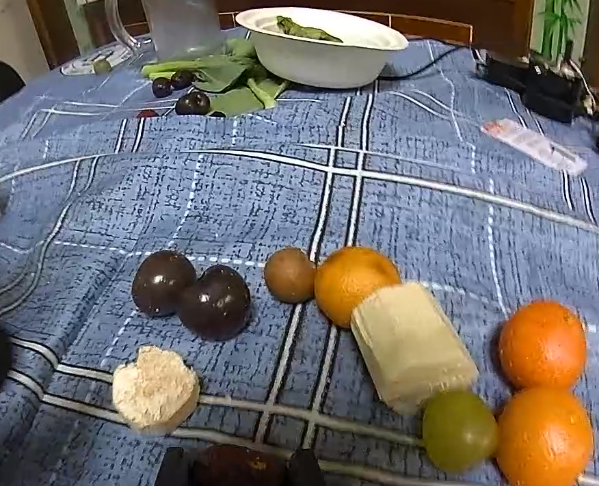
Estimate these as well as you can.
Input: Distance of the small brown fruit seen at (x=240, y=474) from the lens in metres? Leave out the unit.
Output: 0.100
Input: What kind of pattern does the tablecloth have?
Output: It has a plaid pattern of dark and white lines over a speckled blue background.
Input: At what distance from the camera does the pale round slice seen at (x=154, y=389) appear in metres? Leave out the unit.
Output: 0.125
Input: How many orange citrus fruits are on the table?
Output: Three
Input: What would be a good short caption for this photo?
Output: Assorted fruit on a table
Input: Measure the straight-line distance from the pale round slice seen at (x=154, y=389) to pixel (x=575, y=419). Measure in metres. Leave out the unit.
Output: 0.136
